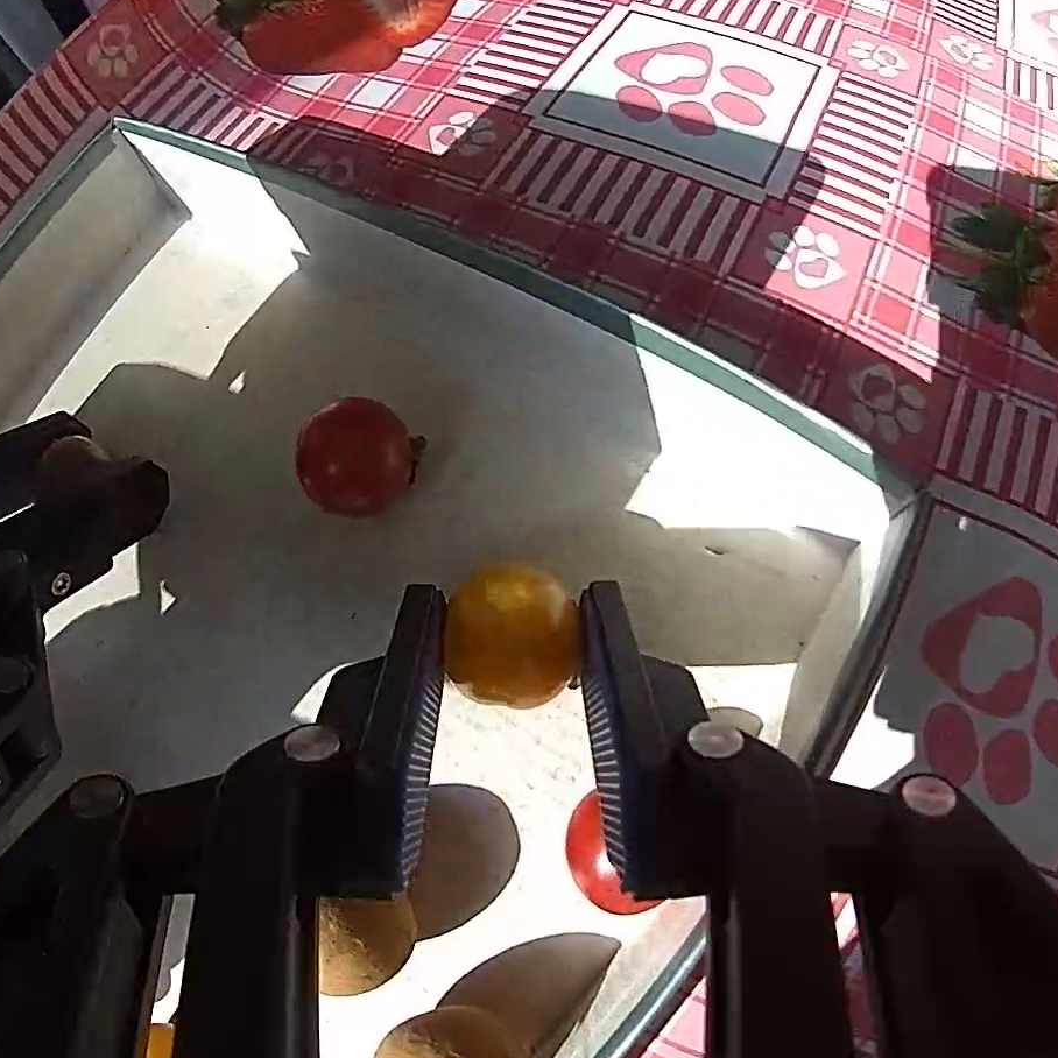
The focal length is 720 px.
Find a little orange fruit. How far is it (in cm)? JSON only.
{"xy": [509, 649], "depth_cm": 11.0}
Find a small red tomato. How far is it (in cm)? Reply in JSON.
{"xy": [586, 859], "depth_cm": 9.8}
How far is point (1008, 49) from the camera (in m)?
0.179
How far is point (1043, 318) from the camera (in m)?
0.138
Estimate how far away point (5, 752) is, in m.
0.075
